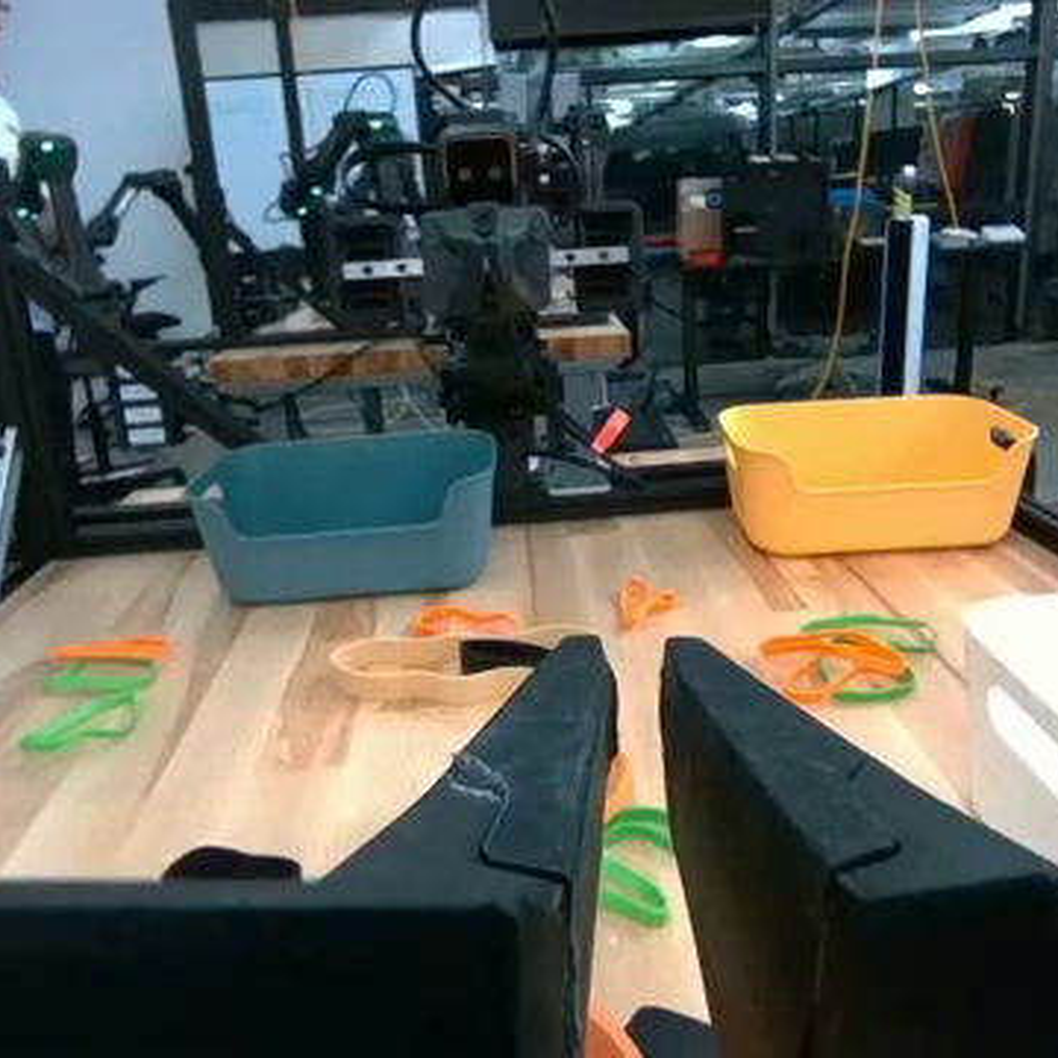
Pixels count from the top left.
Give your best guess for how wide the teal basket is. [inches] Format: JSON
Answer: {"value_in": 7.5}
depth from camera for the teal basket
[inches] Format: JSON
Answer: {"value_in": 29.1}
